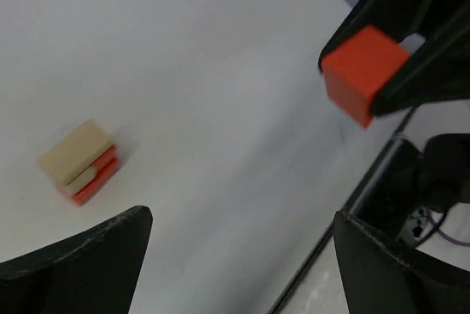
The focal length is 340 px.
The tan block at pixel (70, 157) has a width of 3.2 cm.
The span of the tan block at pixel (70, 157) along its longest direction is 6.0 cm.
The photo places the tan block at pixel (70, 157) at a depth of 29.6 cm.
